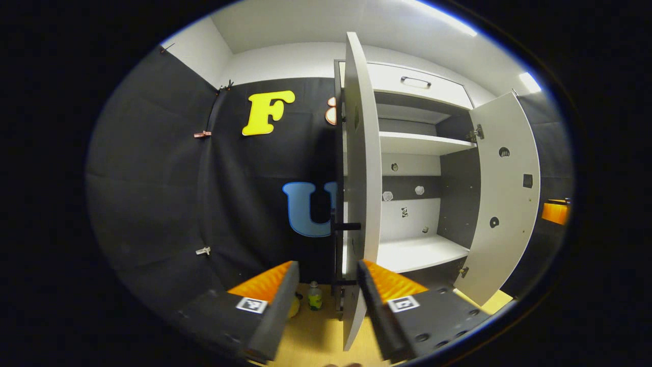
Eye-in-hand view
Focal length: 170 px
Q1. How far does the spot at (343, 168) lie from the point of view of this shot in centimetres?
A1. 39.7

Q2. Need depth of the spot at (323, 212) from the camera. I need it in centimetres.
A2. 80.9

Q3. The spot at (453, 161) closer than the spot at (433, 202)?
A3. Yep

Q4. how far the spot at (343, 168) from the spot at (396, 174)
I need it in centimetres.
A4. 40.6

